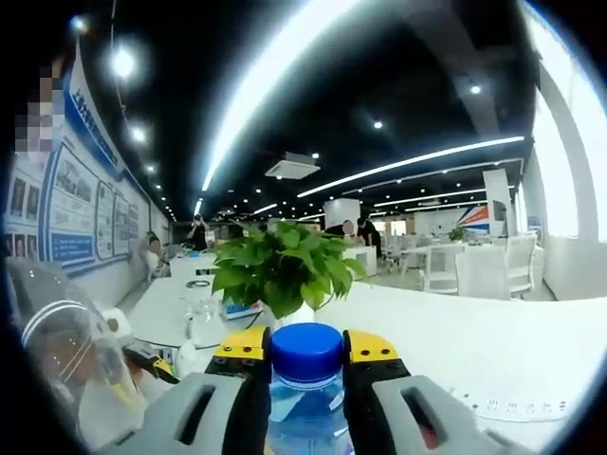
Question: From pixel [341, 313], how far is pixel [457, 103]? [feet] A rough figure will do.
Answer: Best guess: 10 feet.

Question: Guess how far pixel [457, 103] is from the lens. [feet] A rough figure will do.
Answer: Roughly 6 feet.

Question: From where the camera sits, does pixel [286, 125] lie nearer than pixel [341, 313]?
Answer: no

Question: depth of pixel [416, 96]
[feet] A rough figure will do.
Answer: Depth: 6 feet.

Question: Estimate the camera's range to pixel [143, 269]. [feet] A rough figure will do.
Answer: 11 feet from the camera.

